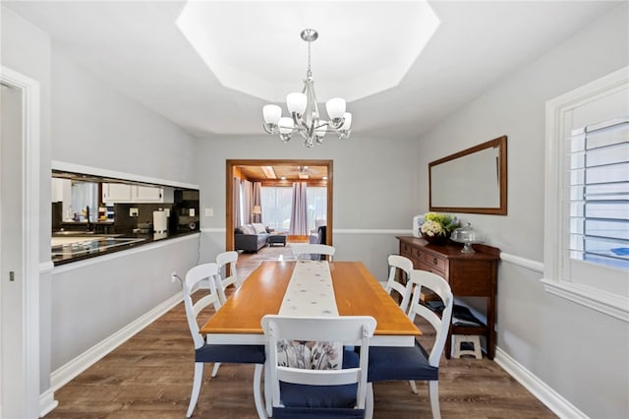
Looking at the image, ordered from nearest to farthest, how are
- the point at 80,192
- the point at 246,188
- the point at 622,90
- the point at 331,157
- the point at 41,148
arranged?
the point at 622,90, the point at 41,148, the point at 80,192, the point at 331,157, the point at 246,188

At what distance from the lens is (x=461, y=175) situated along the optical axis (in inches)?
121

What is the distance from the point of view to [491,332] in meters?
2.37

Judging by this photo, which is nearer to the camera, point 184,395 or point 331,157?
point 184,395

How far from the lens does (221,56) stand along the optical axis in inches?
92.7

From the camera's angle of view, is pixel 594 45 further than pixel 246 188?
No

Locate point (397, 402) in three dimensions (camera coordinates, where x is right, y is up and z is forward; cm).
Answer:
(54, -127, 188)

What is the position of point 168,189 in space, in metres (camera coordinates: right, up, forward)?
(-1.99, 0.27, 3.90)

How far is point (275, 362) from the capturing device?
1.13 meters

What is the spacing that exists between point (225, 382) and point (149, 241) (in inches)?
67.8

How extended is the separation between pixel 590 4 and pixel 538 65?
1.80 feet

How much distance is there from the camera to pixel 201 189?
4.39 metres

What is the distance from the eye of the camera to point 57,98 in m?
2.03

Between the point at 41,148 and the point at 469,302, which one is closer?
the point at 41,148

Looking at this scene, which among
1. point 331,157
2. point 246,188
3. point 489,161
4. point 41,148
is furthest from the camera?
point 246,188

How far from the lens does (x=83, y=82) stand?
2.24m

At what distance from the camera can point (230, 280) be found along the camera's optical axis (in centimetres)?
230

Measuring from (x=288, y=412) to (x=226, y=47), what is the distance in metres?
2.42

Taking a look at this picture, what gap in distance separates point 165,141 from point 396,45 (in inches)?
110

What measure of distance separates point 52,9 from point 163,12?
23.5 inches

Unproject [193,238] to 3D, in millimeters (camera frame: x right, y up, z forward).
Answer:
(-1776, -424, 4191)

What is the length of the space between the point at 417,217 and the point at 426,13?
241 cm

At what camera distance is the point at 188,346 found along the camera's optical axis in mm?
2572
